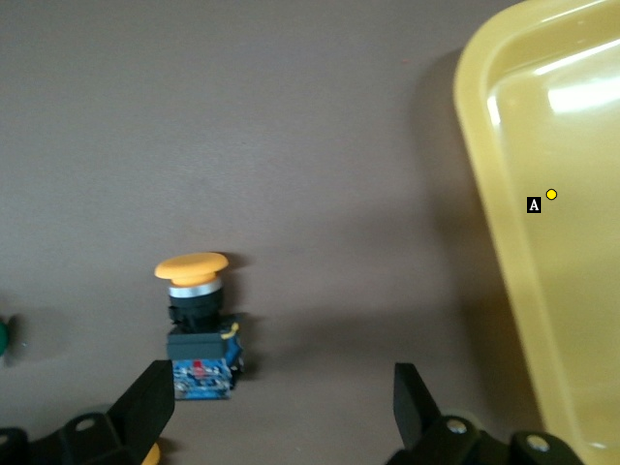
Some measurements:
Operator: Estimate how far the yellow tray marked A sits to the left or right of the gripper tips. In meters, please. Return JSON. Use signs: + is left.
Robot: {"left_m": -0.141}
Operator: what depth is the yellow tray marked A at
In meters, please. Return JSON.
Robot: {"value_m": 0.202}
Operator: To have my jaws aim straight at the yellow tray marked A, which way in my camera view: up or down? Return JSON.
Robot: {"value": "up"}
